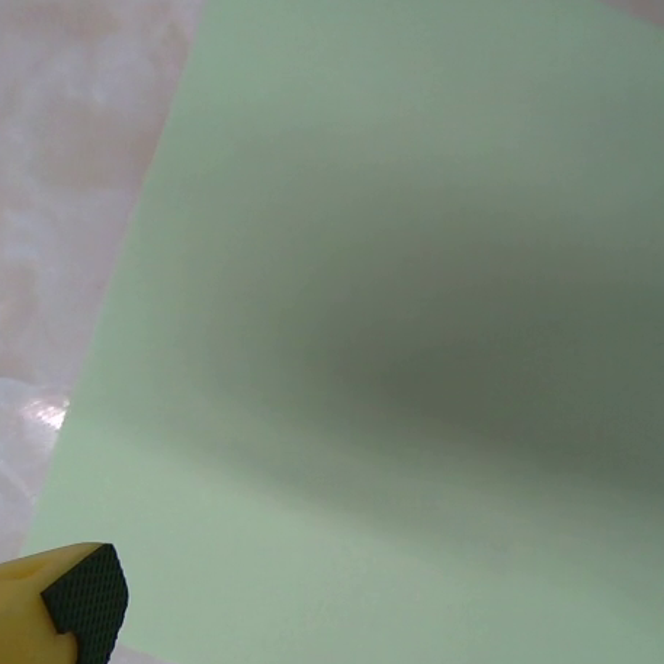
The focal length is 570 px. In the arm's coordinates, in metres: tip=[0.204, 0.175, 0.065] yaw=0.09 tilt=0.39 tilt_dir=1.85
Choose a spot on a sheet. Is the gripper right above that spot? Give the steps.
Sheet: at (484, 363)
Spot straight below the gripper: (415, 479)
Error right in the picture: about 0.018 m
Error up in the picture: about 0.030 m
Picture right, in the arm's axes = (cos(yaw), sin(yaw)) = (cos(0.09), sin(0.09)) = (0.996, 0.090)
Picture up, in the arm's axes = (-sin(yaw), cos(yaw)) = (-0.090, 0.996)
Move = error right * picture right + error up * picture up = 0.018 * (0.996, 0.090) + 0.030 * (-0.090, 0.996) = (0.015, 0.032) m
Goal = tip + move = (0.204, 0.175) + (0.015, 0.032) = (0.219, 0.207) m
Distance to move = sqrt(0.015^2 + 0.032^2) = 0.035 m
Lined up (within 0.02 m)? 0.035 >= 0.02, so no
